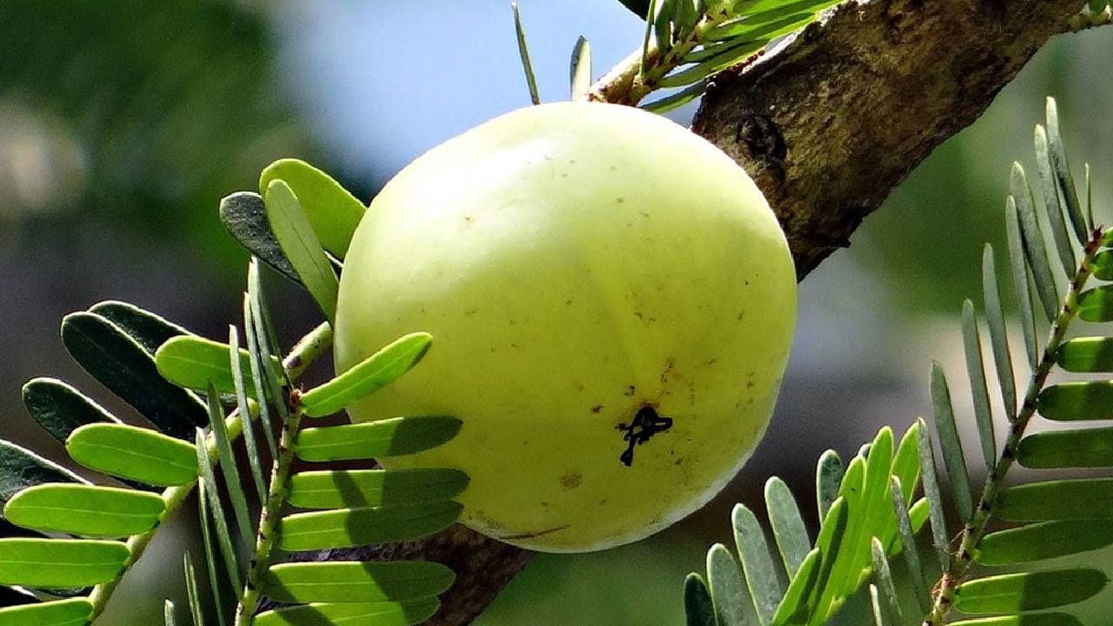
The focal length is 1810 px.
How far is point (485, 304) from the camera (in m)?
0.11
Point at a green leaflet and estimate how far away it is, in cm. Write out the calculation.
Location: (357, 581)
Endpoints: (266, 582), (456, 576)
Apparent span = sqrt((456 - 266)**2 + (582 - 576)**2) = 190 px
Actual span ~ 1.2 cm
Depth = focal length * actual span / apparent span = 1810 * 1.2 / 190 = 11.4 cm
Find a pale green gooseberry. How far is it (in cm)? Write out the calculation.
Location: (576, 320)
Endpoints: (423, 156), (727, 480)
Apparent span = sqrt((727 - 423)**2 + (480 - 156)**2) = 444 px
Actual span ~ 2.8 cm
Depth = focal length * actual span / apparent span = 1810 * 2.8 / 444 = 11.4 cm
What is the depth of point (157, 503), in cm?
12.4
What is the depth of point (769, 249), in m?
0.12
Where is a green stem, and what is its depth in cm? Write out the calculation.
Location: (234, 431)
Endpoints: (89, 621), (327, 324)
Apparent span = sqrt((327 - 89)**2 + (621 - 324)**2) = 381 px
Actual span ~ 2.7 cm
Depth = focal length * actual span / apparent span = 1810 * 2.7 / 381 = 12.8 cm
